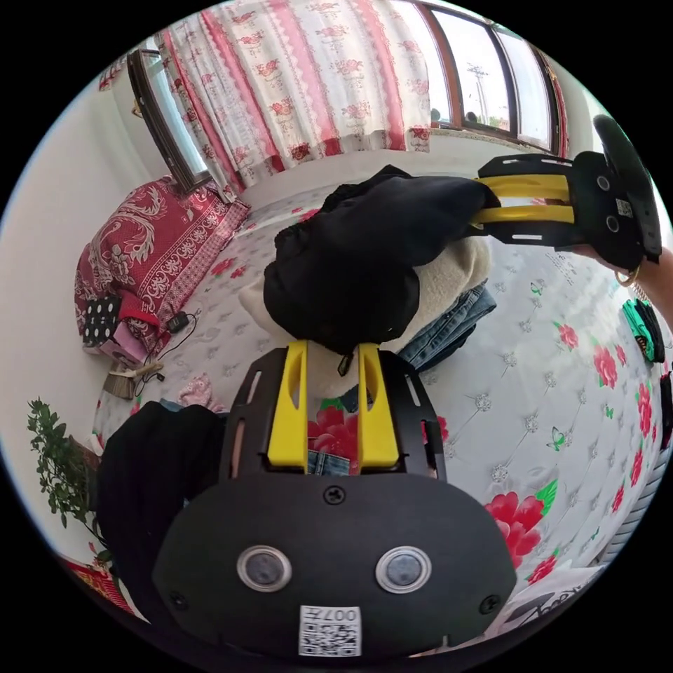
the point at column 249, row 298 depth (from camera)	8.9in
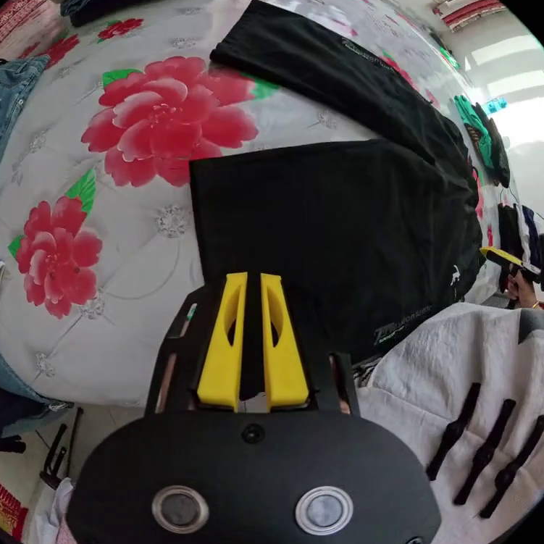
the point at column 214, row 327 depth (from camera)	3.2in
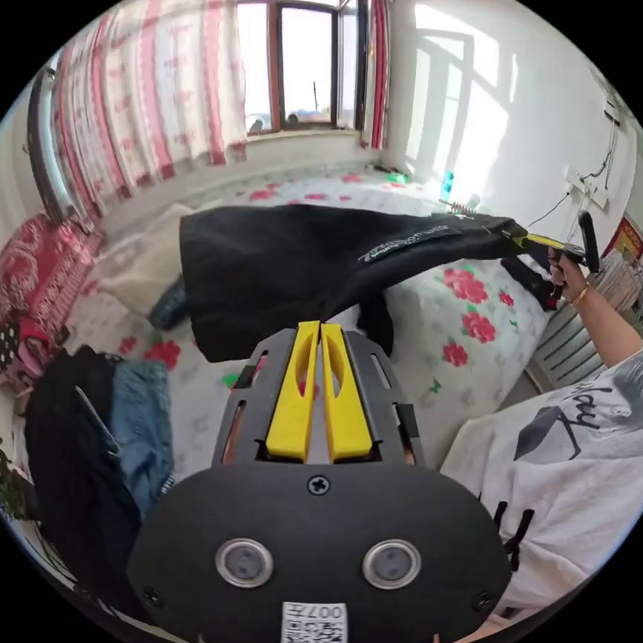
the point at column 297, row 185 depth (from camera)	47.3in
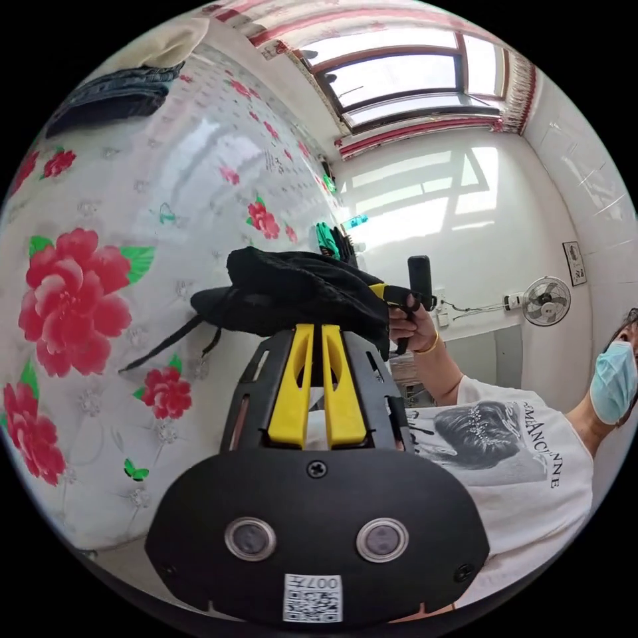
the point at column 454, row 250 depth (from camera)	46.7in
